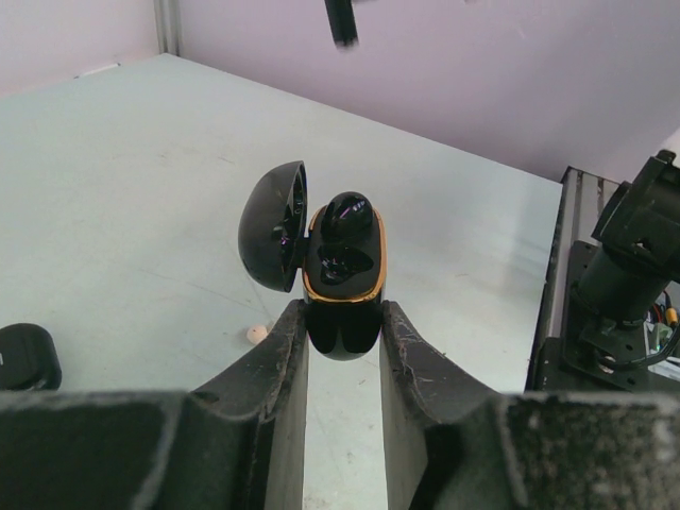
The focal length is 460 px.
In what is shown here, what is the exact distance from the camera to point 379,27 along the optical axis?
0.680 meters

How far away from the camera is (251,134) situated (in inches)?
24.46

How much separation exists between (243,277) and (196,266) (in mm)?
44

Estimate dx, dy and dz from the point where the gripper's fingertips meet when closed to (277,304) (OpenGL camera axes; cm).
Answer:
(-5.5, -2.4, -23.8)

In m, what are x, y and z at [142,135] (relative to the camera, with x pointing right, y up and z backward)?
(-0.247, 0.150, -0.581)

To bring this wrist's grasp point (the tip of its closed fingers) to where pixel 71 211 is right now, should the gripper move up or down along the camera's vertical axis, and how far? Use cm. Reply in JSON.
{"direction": "up", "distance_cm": 5.9}

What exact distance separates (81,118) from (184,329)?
0.393 meters

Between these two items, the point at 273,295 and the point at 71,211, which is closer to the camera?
the point at 273,295

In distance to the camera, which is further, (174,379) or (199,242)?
(199,242)

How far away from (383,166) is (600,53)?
31.9 cm

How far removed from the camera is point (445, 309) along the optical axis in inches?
16.10

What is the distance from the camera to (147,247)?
42.1cm

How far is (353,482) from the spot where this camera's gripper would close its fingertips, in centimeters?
17.8

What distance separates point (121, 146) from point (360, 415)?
0.436 meters

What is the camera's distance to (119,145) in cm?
55.5

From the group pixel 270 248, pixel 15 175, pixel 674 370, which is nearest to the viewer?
pixel 270 248

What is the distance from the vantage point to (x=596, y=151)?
2.117 ft

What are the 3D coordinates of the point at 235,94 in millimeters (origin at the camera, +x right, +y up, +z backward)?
(-163, 252, -721)

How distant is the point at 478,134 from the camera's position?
70.3 cm

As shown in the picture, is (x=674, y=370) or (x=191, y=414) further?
(x=674, y=370)

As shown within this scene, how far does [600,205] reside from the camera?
59.6 centimetres

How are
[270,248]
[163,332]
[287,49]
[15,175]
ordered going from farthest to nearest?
[287,49] → [15,175] → [163,332] → [270,248]

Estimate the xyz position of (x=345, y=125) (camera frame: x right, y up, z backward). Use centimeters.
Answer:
(0.9, 19.3, -68.4)

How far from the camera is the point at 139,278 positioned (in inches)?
15.31

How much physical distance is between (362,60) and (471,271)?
427mm

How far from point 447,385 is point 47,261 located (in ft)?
1.343

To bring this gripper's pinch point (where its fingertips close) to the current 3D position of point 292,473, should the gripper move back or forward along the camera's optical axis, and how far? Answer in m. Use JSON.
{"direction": "back", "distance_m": 0.056}
